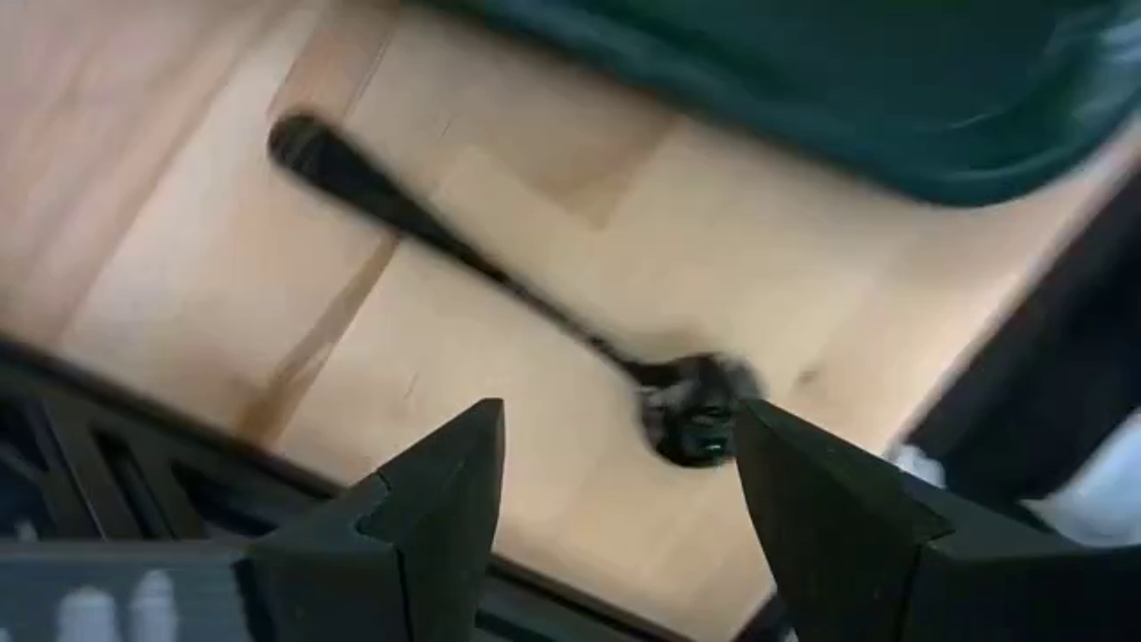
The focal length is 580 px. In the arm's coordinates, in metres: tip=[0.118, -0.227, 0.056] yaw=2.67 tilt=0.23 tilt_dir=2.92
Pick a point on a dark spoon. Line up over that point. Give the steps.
Dark spoon: at (517, 286)
Going straight down, the gripper lands at: (555, 321)
Offset right in the picture ≈ -0.012 m
Offset up in the picture ≈ 0.012 m
Picture right, in the arm's axes = (cos(yaw), sin(yaw)) = (cos(2.67), sin(2.67)) = (-0.891, 0.454)
Picture up, in the arm's axes = (-sin(yaw), cos(yaw)) = (-0.454, -0.891)
Move = offset right × picture right + offset up × picture up = -0.012 × (-0.891, 0.454) + 0.012 × (-0.454, -0.891) = (0.005, -0.016) m
Goal = tip + move = (0.118, -0.227) + (0.005, -0.016) = (0.123, -0.243) m
Distance to move = √(0.005² + (-0.016)²) = 0.017 m
Already lined up (within 0.02 m)? 0.017 < 0.02, so yes
